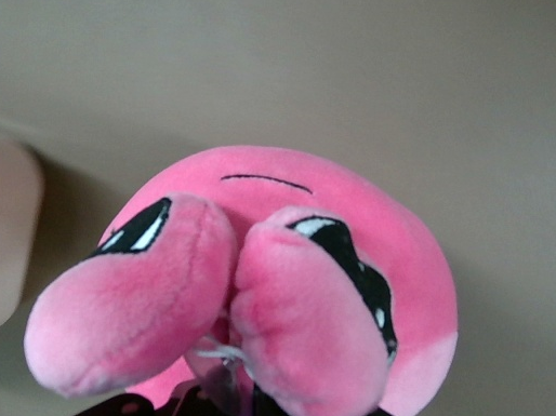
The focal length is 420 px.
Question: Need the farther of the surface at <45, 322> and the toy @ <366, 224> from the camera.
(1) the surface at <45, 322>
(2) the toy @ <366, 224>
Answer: 2

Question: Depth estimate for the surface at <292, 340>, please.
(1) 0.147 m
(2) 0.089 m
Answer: 2

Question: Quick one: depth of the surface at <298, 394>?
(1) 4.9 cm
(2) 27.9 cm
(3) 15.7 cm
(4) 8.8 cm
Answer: 4

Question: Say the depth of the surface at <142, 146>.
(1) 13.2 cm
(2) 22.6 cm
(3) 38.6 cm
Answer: 3

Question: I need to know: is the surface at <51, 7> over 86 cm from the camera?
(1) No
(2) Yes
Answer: 1

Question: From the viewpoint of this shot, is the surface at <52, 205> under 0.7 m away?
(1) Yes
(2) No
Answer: 1

